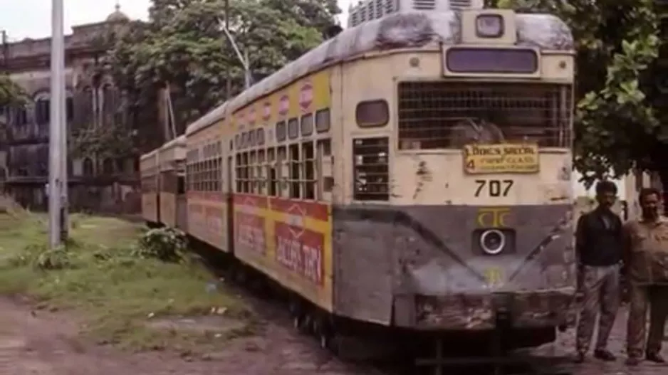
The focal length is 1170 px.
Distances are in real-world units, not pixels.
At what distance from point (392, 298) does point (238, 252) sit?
258 inches

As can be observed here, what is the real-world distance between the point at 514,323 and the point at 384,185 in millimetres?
1408

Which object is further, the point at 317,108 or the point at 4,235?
the point at 4,235

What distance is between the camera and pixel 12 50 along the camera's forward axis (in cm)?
5878

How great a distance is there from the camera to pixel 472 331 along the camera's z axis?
8.67 m

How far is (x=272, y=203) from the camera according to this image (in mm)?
12000

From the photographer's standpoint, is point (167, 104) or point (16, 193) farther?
point (16, 193)

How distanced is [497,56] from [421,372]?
269 cm

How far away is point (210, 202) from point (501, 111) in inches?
376

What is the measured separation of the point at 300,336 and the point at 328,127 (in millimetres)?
3314

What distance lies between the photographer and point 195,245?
76.8 ft

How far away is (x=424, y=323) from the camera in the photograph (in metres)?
8.53

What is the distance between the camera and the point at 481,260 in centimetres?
864

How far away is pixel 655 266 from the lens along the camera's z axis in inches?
381

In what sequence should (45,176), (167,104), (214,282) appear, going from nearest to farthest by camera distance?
(214,282) → (167,104) → (45,176)

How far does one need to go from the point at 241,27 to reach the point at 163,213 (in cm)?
1745

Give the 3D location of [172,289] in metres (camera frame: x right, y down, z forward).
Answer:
(-2.21, 1.40, 16.03)

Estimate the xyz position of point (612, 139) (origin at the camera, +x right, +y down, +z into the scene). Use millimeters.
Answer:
(3245, -565, 13656)

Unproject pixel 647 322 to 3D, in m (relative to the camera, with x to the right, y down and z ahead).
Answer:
(3.00, 1.30, 11.20)

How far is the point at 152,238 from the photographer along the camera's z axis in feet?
67.7

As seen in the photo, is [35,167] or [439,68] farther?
[35,167]

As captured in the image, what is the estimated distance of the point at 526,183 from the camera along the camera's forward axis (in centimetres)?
875

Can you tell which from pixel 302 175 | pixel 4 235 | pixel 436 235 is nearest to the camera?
pixel 436 235
